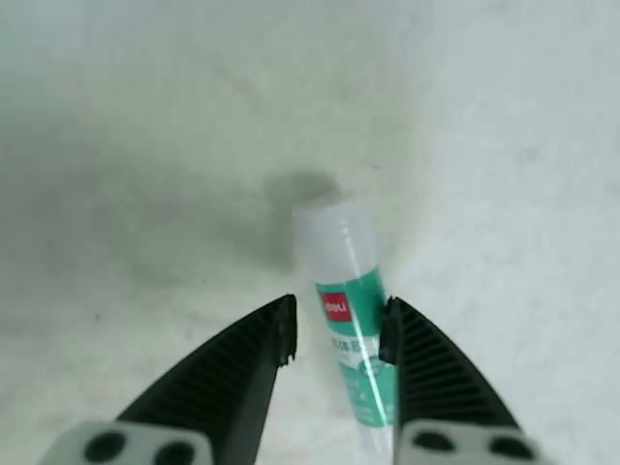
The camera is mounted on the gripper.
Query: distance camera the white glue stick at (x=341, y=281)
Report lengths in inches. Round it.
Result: 5
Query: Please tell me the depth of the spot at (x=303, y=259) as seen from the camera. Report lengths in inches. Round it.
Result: 6
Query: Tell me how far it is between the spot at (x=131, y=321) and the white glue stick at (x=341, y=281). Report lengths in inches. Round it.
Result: 3
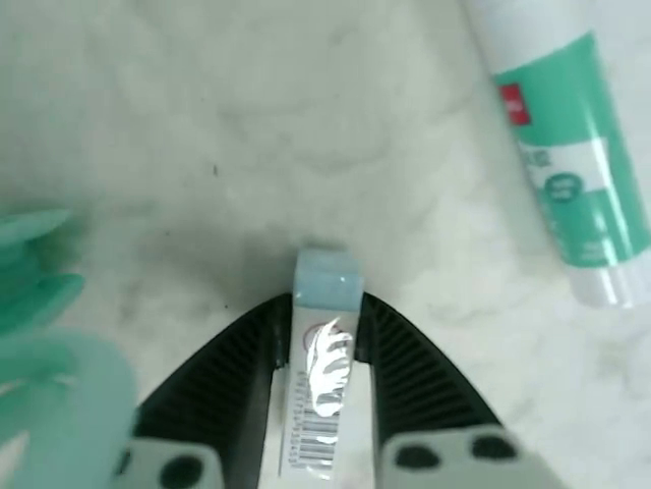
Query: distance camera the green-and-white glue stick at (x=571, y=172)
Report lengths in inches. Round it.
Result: 5
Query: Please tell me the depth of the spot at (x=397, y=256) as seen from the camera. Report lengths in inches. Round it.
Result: 5
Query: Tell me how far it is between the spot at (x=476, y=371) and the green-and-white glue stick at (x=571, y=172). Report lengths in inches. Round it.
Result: 3
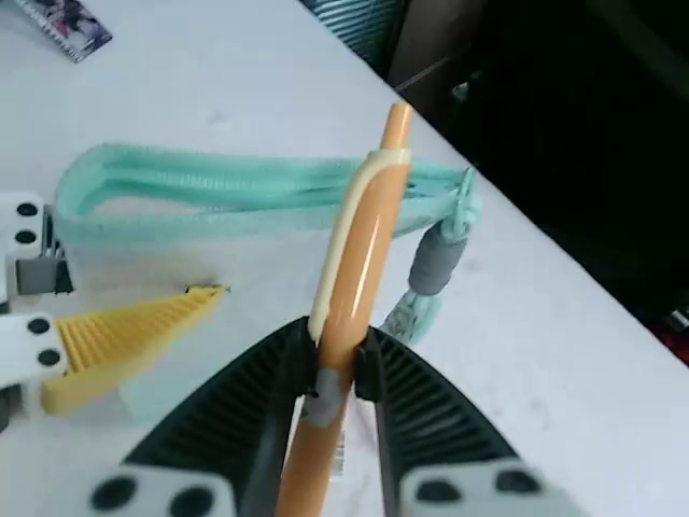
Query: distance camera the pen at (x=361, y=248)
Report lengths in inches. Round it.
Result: 5
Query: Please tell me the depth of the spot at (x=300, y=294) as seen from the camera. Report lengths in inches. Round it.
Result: 15
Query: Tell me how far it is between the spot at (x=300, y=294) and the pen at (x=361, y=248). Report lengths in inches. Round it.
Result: 10
